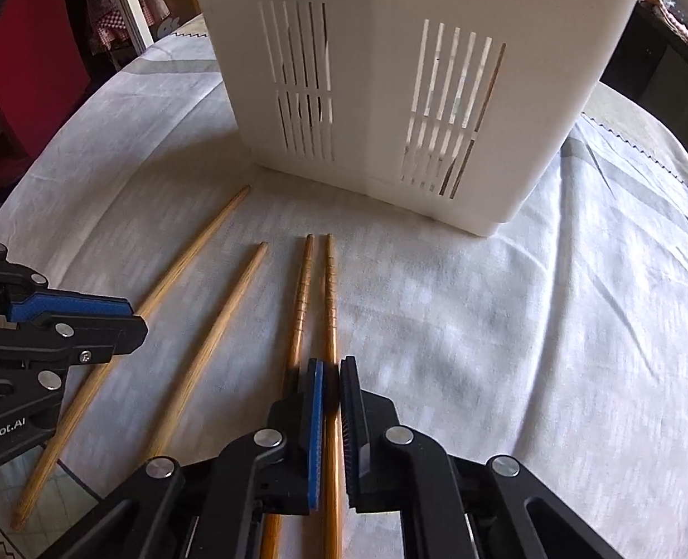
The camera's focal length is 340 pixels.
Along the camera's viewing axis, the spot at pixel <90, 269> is 6 inches out.
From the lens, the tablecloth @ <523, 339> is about 5 inches away.
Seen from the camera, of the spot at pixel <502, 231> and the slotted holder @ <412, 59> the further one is the spot at pixel <502, 231>.
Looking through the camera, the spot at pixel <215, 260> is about 6 inches away.
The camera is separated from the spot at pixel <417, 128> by 4 inches.
